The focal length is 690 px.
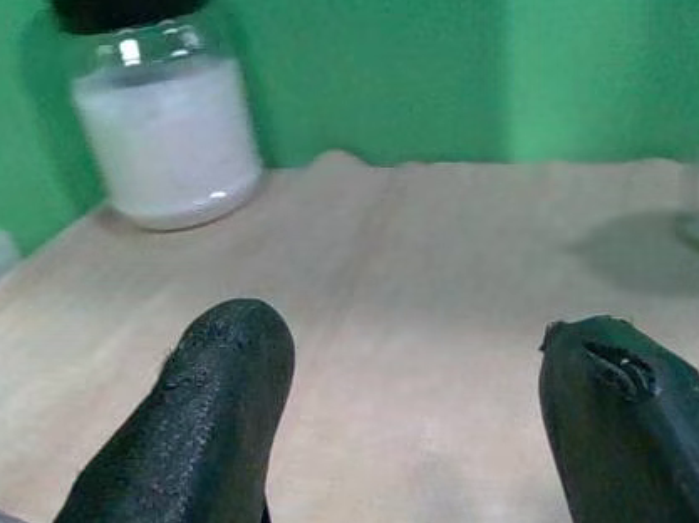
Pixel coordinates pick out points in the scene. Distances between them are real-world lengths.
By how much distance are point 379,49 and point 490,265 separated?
0.18 meters

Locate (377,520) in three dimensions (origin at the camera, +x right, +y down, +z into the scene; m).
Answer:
(0.010, 0.091, 0.236)

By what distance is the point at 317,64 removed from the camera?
0.47 metres

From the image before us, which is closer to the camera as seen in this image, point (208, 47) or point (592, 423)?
point (592, 423)

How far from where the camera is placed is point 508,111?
1.447ft

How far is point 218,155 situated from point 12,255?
146mm

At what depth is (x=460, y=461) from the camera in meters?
0.25

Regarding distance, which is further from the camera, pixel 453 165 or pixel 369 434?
pixel 453 165

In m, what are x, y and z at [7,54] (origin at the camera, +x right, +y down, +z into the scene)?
(-0.211, -0.128, 0.423)

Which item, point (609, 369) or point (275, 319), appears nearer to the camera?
point (609, 369)

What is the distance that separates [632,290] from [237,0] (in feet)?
1.03

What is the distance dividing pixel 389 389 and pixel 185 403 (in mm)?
227

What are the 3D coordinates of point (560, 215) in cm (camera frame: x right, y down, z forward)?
(12.0, -2.6, 38.5)

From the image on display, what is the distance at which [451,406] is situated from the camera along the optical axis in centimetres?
27.6

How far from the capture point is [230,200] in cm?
45.2

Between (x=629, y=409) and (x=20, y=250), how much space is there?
441 mm

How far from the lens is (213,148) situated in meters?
0.44

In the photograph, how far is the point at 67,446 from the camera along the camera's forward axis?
29.5 centimetres

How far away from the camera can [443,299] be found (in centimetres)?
33.9

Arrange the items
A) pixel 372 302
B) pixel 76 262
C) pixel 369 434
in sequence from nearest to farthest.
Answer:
pixel 369 434, pixel 372 302, pixel 76 262

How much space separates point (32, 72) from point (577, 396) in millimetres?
446

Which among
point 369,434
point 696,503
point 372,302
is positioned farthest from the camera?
point 372,302

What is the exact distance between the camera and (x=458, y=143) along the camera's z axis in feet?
1.52
